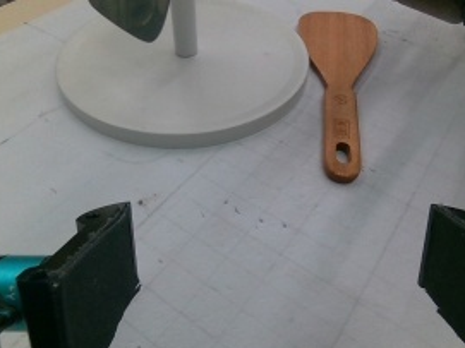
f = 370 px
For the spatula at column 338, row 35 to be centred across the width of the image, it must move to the left.
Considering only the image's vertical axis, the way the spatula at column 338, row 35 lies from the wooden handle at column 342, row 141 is up.
